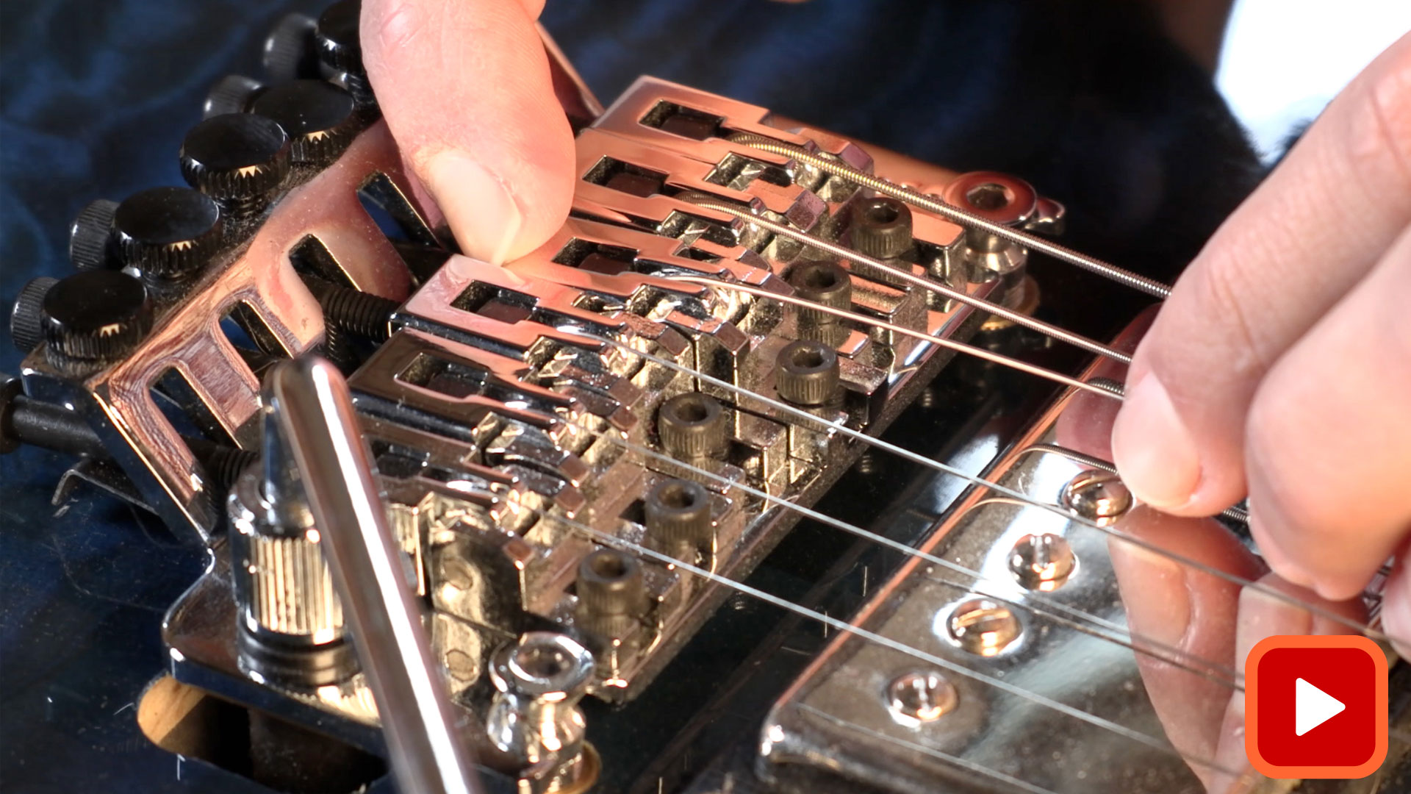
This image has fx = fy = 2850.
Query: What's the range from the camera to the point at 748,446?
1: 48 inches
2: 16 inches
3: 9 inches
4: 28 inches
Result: 3
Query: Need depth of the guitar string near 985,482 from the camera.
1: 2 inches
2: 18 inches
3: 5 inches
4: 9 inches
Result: 4
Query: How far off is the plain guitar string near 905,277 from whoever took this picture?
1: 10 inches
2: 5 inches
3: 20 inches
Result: 1
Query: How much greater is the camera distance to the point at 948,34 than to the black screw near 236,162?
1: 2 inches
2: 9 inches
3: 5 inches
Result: 1
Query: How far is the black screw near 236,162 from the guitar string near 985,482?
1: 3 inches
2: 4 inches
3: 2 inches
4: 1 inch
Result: 1
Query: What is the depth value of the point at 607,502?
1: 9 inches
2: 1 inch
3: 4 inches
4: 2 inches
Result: 1
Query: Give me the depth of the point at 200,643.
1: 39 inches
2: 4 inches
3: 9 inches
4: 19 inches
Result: 3
